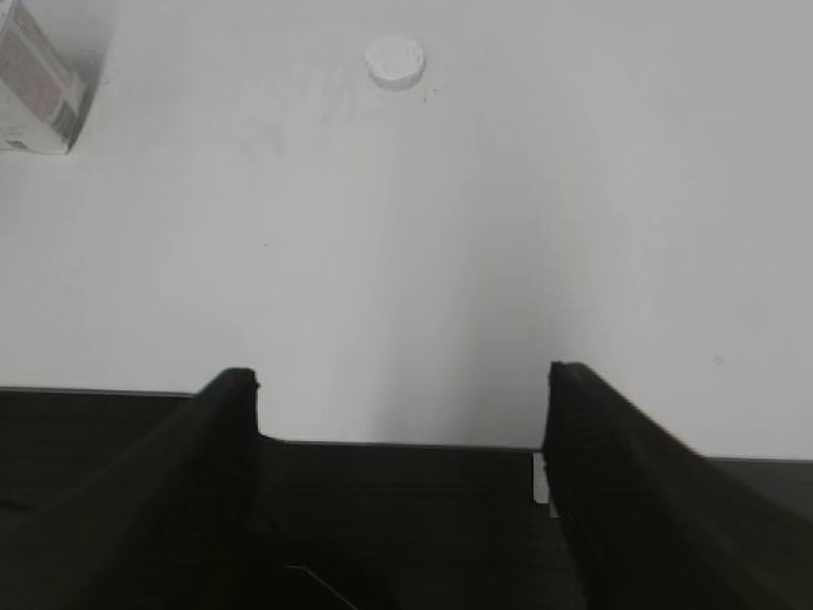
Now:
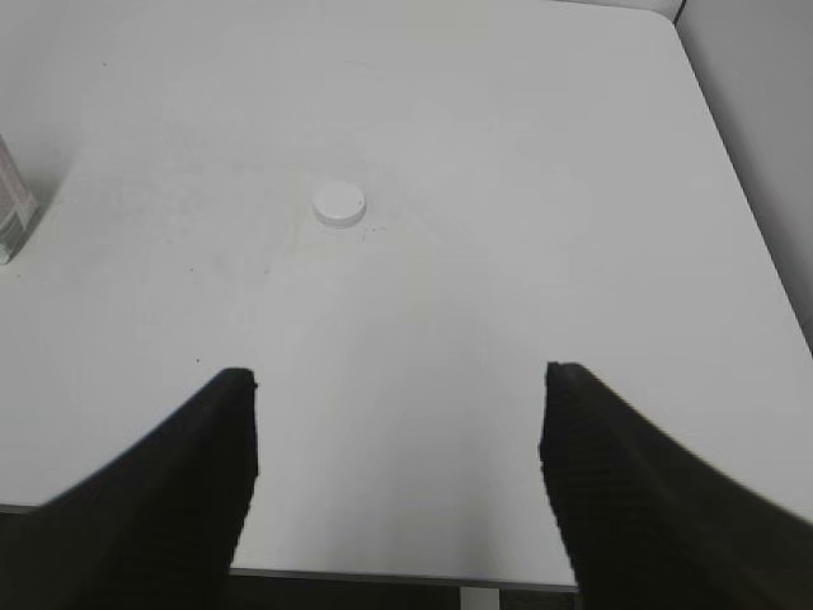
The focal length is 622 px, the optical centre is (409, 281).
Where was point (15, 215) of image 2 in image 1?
[65, 103]
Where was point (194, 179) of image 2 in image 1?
[239, 44]
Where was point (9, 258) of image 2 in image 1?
[68, 148]
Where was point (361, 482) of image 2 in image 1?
[435, 365]
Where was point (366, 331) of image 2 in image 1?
[432, 208]
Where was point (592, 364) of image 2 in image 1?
[680, 233]
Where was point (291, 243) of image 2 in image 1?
[347, 113]
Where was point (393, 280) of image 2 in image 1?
[458, 149]
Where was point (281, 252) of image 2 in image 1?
[337, 124]
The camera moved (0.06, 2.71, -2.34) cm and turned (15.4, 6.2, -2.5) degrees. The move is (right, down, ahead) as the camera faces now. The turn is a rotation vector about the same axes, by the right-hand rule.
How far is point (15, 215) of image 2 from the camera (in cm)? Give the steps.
Match in image 1: (65, 103)
Lens distortion: small
Corrected for the turn = (65, 103) rotated by (-15.4, -6.2, 2.5) degrees = (-6, 253)
Parallax in y = 253 − 215 = 38 px
Pixels from centre = 253 − 281 = -28 px
Depth = (focal length × move down − pixels from centre × move ahead) / parallax = (622 × 2.71 − (-28) × (-2.34)) / 38 = (1685.62 − 65.52) / 38 = 1620.1 / 38 = 42.6 cm
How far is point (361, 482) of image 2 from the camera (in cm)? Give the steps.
Match in image 1: (435, 365)
Lens distortion: small
Corrected for the turn = (435, 365) rotated by (-15.4, -6.2, 2.5) degrees = (359, 546)
Parallax in y = 546 − 482 = 64 px
Pixels from centre = 546 − 281 = 265 px
Depth = (focal length × move down − pixels from centre × move ahead) / parallax = (622 × 2.71 − 265 × (-2.34)) / 64 = (1685.62 − (-620.1)) / 64 = 2305.72 / 64 = 36.0 cm
